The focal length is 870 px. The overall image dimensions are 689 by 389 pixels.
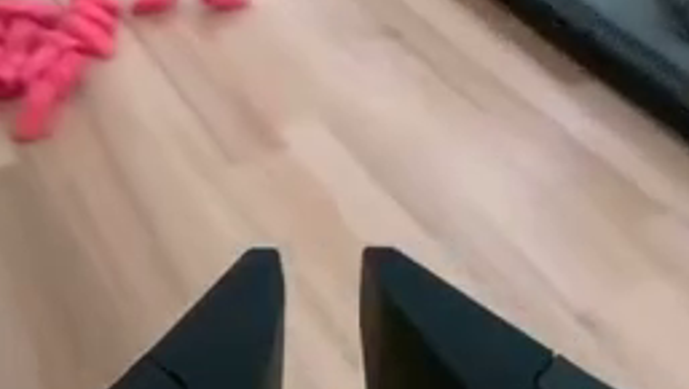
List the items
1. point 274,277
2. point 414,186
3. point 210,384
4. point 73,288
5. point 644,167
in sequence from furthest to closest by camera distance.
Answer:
point 644,167 > point 414,186 > point 73,288 > point 274,277 > point 210,384

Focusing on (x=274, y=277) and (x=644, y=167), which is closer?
(x=274, y=277)

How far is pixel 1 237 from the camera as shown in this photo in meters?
0.282

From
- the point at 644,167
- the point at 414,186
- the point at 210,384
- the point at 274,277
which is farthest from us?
the point at 644,167

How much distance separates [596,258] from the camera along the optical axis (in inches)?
12.63

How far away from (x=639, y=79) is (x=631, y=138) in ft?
0.098

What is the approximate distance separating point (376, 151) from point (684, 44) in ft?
6.432

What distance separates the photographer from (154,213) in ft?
0.991

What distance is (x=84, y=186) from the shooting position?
30.7cm

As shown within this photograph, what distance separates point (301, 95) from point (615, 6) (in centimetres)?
200.0

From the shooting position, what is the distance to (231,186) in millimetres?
319

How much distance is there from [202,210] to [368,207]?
0.061m

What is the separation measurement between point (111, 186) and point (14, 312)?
64 millimetres

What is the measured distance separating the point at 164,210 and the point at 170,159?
2.7cm

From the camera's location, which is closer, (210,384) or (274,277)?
(210,384)

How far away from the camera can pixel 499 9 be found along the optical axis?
44.2cm

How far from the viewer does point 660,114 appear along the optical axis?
384mm

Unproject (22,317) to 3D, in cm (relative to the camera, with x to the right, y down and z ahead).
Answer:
(-9.9, 3.8, 26.0)

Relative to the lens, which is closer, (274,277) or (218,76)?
(274,277)

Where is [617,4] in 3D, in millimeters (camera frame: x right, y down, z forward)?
(673, -477, 2210)

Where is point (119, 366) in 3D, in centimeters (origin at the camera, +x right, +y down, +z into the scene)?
(-6.7, 5.0, 25.4)

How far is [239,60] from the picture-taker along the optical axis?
377mm

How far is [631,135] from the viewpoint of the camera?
379mm
